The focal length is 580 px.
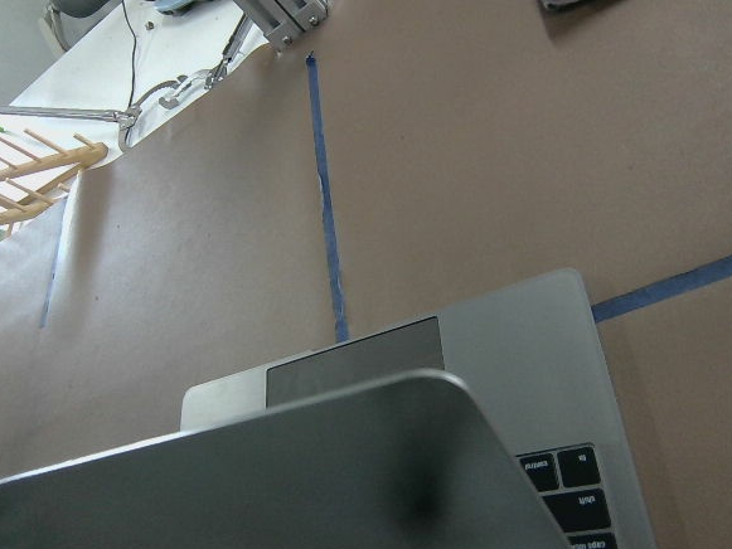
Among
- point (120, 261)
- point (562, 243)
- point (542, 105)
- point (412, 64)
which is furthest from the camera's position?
point (120, 261)

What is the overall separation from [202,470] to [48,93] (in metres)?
1.365

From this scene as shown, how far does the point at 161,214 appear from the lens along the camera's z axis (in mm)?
597

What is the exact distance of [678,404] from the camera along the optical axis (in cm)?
26.8

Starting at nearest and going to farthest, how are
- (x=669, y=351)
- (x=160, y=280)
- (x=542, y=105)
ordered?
(x=669, y=351), (x=542, y=105), (x=160, y=280)

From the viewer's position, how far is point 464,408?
12.1 centimetres

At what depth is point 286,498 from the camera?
0.148 metres

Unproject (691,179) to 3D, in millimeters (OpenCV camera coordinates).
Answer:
(170, -50, 307)

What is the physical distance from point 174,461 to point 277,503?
0.094ft

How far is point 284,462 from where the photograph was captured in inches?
5.52

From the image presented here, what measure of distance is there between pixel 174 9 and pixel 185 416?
83.2cm

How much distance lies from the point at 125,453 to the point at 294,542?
2.03 inches

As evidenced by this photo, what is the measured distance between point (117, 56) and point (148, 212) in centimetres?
66.1

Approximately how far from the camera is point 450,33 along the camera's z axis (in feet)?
1.504

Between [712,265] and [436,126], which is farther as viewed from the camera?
[436,126]

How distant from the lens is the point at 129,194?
657 millimetres

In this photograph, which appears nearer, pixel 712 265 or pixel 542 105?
pixel 712 265

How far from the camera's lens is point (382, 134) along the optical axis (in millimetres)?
456

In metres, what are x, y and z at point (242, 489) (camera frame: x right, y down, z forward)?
(-0.032, 0.055, 0.149)

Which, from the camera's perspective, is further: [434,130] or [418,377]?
[434,130]

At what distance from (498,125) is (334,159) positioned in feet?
0.463

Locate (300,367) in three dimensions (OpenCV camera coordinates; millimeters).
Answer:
(-45, 64, 398)

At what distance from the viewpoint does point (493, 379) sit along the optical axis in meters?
0.314
